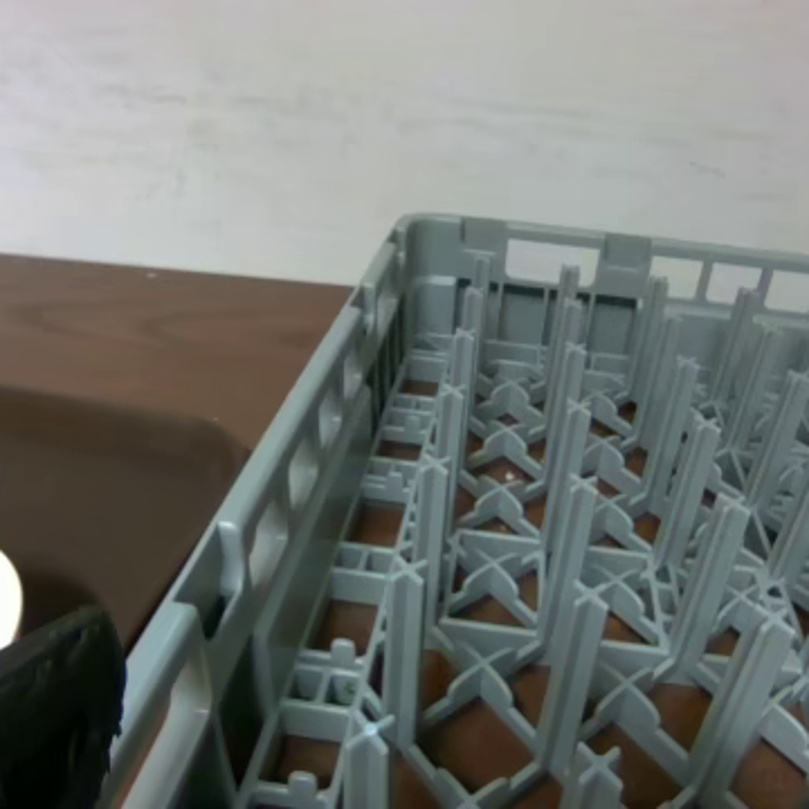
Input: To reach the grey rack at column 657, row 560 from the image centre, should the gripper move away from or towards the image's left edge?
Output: away from
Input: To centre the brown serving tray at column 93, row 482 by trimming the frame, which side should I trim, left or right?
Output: right
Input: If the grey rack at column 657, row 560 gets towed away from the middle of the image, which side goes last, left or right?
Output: left
